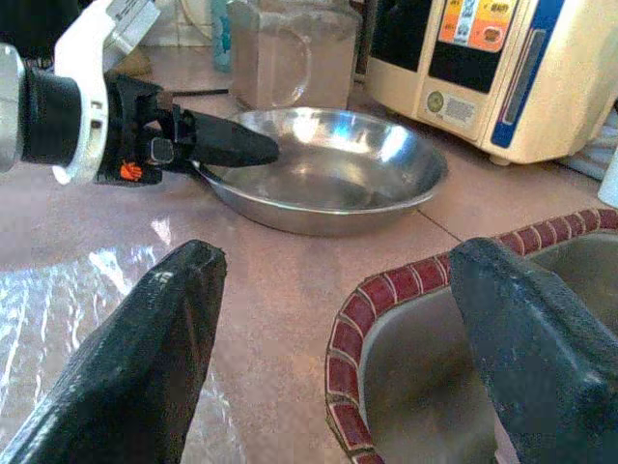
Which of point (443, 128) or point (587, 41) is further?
point (443, 128)

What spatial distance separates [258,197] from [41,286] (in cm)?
11.6

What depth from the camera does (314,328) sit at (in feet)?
0.587

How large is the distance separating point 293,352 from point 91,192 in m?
0.188

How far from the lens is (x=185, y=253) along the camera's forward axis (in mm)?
86

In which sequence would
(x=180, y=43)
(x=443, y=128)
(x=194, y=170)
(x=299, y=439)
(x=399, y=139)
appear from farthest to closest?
(x=180, y=43), (x=443, y=128), (x=399, y=139), (x=194, y=170), (x=299, y=439)

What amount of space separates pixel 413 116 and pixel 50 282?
1.127 feet

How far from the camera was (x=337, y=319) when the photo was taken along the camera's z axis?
184mm

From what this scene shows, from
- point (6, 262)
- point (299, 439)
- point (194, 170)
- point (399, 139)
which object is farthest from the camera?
point (399, 139)

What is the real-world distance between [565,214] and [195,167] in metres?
0.281

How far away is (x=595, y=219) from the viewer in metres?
0.297

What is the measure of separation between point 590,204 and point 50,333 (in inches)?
14.99

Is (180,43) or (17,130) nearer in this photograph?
(17,130)

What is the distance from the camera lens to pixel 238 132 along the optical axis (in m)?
0.252

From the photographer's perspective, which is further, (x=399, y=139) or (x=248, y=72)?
(x=248, y=72)

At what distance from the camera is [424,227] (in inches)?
10.24

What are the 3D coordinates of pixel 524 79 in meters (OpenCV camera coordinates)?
(0.167, -0.114, 0.295)

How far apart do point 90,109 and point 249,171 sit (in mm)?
121

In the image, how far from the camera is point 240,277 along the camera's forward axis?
0.203 m

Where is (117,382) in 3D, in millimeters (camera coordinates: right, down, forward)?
(-27, 22, 55)

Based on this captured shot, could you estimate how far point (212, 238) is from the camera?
230mm

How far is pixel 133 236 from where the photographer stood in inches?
8.81

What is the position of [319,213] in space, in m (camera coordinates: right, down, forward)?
(0.006, -0.008, 0.215)
